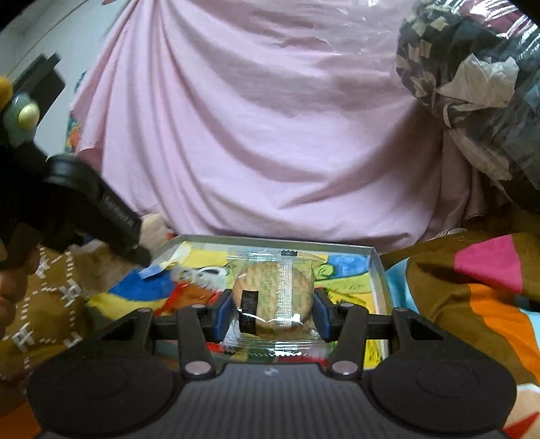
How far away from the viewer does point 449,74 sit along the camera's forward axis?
0.662 ft

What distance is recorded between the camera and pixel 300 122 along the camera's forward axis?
0.448 m

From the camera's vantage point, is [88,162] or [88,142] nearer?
[88,142]

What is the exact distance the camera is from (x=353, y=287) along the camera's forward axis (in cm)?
32.7

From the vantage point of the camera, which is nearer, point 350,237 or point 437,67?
point 437,67

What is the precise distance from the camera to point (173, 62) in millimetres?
476

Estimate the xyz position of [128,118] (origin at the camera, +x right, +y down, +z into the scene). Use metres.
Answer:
(-0.343, -0.278, 0.477)

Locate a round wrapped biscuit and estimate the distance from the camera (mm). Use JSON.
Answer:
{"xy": [271, 299], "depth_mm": 130}

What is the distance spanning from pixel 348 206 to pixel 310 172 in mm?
89

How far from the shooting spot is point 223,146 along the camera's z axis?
473mm

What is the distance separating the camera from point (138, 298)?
31.0cm

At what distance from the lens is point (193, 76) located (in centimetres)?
45.8

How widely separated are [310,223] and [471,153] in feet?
0.987

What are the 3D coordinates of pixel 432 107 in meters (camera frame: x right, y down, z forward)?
(0.239, -0.190, 0.284)

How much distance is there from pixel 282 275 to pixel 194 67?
54.2cm

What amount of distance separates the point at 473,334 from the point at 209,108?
561 mm

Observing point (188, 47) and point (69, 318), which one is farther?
point (188, 47)

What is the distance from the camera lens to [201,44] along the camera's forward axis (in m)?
0.441
